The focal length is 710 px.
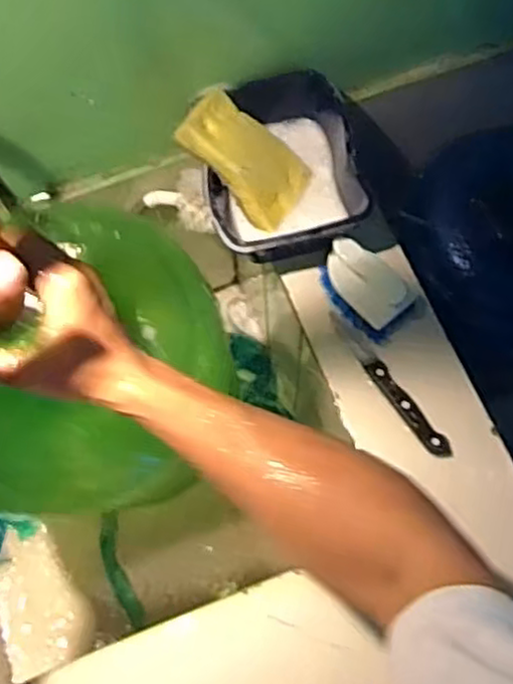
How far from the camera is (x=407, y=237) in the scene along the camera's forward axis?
786mm

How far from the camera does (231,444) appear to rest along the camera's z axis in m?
0.441

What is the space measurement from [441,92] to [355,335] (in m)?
0.388

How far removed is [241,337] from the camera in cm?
111.7

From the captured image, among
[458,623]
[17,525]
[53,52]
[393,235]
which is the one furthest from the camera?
[17,525]

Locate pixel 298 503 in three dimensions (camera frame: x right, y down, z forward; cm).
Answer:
(2.5, 9.6, 42.6)

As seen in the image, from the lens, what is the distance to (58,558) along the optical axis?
3.423 feet

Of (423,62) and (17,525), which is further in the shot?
(17,525)

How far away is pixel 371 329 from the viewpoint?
2.388ft

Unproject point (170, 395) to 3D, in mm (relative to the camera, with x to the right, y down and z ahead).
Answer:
(-54, 33, 445)

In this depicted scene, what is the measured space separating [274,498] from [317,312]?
0.343 metres

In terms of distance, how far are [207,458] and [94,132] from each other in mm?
471

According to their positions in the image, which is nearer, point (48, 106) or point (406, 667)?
point (406, 667)

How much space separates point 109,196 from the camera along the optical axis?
835 mm

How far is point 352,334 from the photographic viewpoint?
74.4 cm

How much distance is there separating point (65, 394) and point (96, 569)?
66.5cm

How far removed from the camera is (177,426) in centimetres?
44.6

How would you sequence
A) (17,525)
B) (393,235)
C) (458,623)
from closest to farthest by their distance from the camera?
(458,623)
(393,235)
(17,525)

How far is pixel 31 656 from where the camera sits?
3.275ft

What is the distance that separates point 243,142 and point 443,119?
0.333 m

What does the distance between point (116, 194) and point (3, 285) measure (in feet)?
1.599

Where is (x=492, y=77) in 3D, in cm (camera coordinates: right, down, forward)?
(30.4, -34.0, 89.5)

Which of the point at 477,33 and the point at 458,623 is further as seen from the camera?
the point at 477,33
